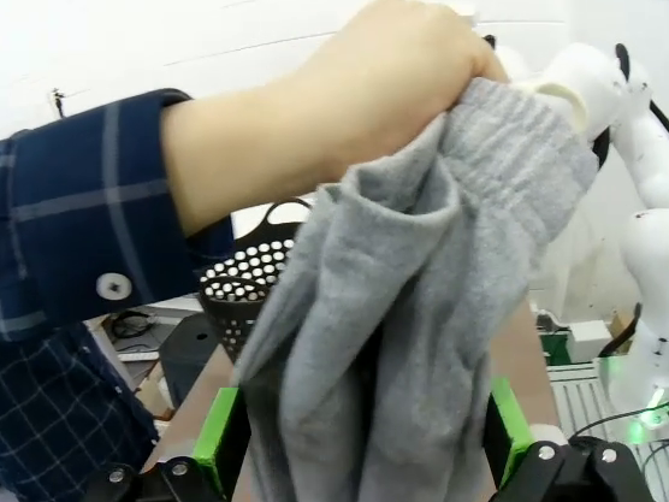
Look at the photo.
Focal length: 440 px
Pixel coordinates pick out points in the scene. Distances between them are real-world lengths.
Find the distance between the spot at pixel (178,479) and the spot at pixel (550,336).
180.9 cm
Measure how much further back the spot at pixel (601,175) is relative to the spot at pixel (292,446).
137.9 cm
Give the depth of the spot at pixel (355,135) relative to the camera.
15.5 cm
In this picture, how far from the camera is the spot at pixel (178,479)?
9.6 cm
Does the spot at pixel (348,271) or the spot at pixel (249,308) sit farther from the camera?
The spot at pixel (249,308)
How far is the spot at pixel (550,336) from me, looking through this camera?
162.0 cm
